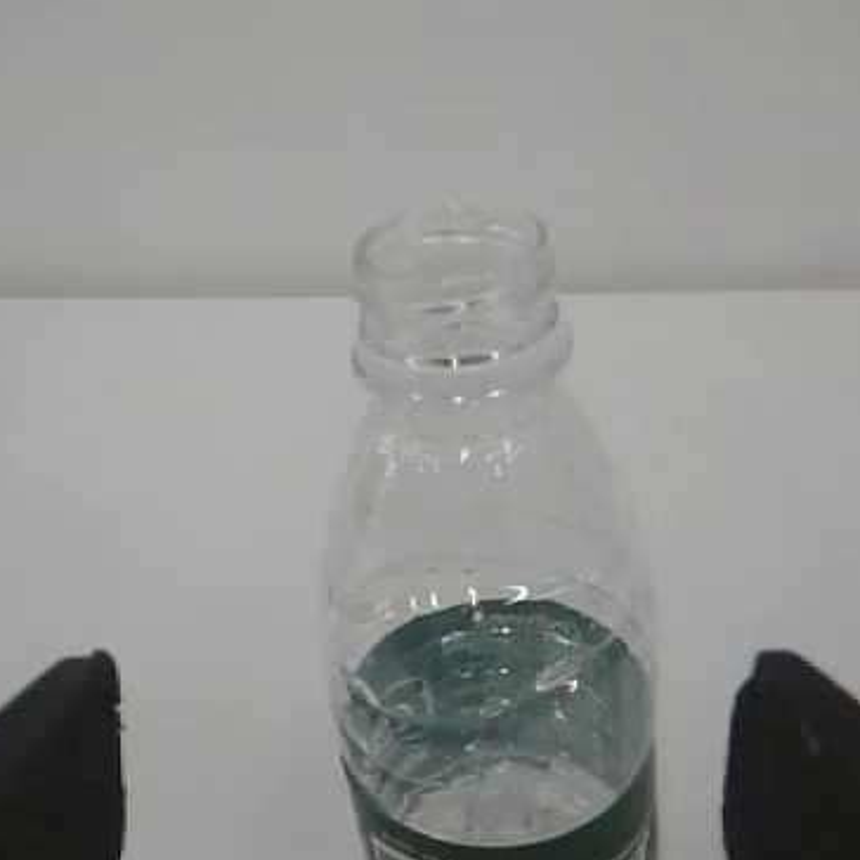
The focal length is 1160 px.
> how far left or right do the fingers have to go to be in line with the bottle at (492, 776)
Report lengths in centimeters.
1.3 centimeters to the right, more or less.
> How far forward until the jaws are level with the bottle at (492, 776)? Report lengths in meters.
Something like 0.052 meters.
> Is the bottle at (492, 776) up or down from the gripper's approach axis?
The gripper should go down.
